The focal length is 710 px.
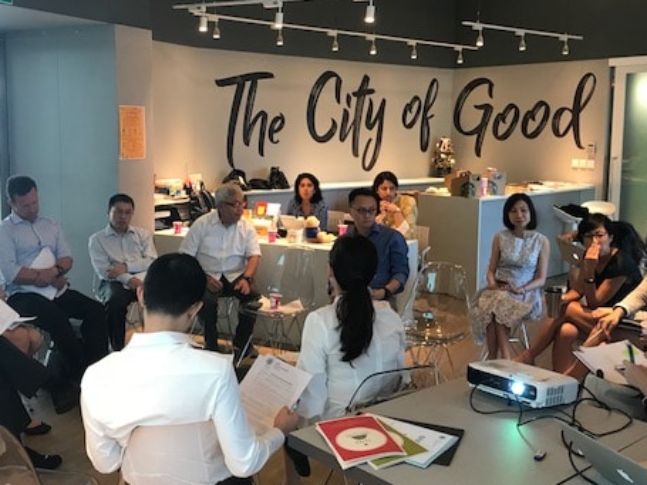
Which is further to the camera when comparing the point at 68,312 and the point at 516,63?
the point at 516,63

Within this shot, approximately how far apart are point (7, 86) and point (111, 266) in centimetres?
193

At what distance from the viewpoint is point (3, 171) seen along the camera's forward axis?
5705 millimetres

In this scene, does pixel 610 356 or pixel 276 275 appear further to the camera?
pixel 276 275

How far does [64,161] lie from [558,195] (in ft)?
18.9

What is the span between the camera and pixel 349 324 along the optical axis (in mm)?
2720

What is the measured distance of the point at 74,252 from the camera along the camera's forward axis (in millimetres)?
5658

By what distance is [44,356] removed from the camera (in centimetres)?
493

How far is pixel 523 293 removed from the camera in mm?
4841

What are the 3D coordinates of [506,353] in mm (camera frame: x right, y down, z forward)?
(1190, 719, 4764)

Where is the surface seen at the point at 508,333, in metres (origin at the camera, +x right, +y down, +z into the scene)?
(1.20, 0.59, 4.77)

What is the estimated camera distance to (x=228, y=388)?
6.64 ft

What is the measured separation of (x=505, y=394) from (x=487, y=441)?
32cm

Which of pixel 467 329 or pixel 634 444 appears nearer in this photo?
pixel 634 444

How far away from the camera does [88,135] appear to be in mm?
5459

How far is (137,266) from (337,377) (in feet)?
8.90

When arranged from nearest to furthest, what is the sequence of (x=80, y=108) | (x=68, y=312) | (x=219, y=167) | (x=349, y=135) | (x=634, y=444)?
1. (x=634, y=444)
2. (x=68, y=312)
3. (x=80, y=108)
4. (x=219, y=167)
5. (x=349, y=135)

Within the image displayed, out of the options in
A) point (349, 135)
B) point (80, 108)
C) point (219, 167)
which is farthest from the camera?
point (349, 135)

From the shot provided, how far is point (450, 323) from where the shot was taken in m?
4.96

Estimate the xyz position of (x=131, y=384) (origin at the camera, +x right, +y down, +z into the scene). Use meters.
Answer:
(-0.54, 0.40, 2.00)

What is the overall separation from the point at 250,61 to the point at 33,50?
2722 millimetres

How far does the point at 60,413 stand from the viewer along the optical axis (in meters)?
4.24

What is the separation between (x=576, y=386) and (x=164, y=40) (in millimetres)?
5448
